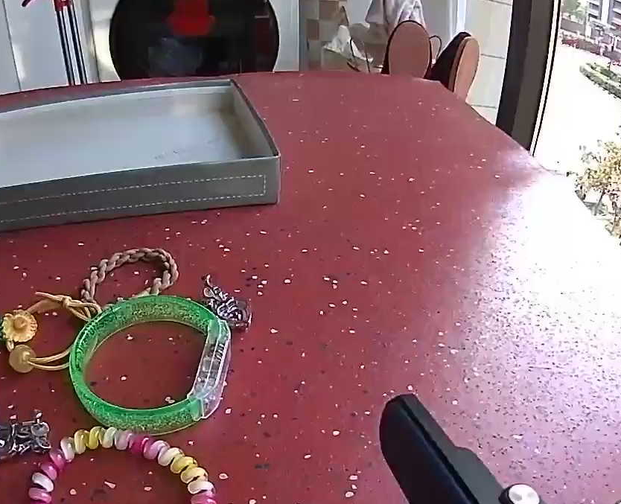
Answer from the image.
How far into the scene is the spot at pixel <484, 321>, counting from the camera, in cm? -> 24.8 centimetres.
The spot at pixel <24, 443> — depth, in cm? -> 14.9 centimetres.
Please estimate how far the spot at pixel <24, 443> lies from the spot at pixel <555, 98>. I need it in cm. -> 127.7 centimetres.
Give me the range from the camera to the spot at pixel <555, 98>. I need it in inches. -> 41.0 inches.
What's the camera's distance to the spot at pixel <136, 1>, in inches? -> 42.7 inches.
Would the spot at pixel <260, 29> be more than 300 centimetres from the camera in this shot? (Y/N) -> N.
